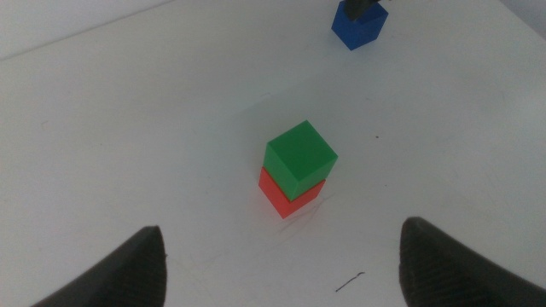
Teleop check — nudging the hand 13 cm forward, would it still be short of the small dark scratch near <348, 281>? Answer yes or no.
Yes

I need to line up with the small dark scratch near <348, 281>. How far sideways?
Best guess: 0.075 m right.

